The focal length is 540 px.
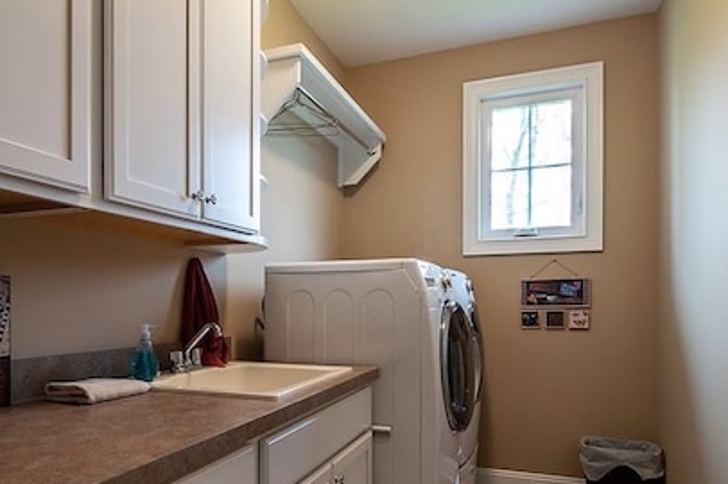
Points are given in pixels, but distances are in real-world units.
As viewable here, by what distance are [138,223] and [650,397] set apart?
296cm

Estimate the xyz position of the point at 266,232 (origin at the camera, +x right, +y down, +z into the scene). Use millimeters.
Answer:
(-485, -44, 2610)

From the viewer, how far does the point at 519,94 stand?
3.55 meters

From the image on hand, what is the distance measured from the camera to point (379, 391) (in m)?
2.10

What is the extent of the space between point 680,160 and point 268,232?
1.94 m

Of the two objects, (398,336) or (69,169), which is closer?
(69,169)

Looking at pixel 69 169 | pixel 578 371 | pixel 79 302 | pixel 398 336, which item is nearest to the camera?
pixel 69 169

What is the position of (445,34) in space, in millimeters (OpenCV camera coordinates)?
(465, -1234, 3474)

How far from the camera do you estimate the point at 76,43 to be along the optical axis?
1.13m

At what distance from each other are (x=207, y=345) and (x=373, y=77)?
2.47m

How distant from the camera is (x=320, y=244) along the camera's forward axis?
333 centimetres

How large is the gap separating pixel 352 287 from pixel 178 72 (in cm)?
106

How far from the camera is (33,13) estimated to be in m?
1.03

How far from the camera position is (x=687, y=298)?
2590mm

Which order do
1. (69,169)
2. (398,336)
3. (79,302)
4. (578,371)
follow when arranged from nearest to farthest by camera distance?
(69,169), (79,302), (398,336), (578,371)

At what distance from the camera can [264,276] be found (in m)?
2.40

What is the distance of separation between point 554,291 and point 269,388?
207 cm

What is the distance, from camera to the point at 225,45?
5.63 ft

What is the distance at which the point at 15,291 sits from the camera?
1.24m

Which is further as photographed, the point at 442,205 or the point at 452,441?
the point at 442,205

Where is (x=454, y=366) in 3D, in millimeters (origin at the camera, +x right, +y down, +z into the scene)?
(384, 551, 2402)

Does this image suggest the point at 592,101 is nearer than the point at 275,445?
No

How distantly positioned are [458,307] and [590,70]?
1.79 metres
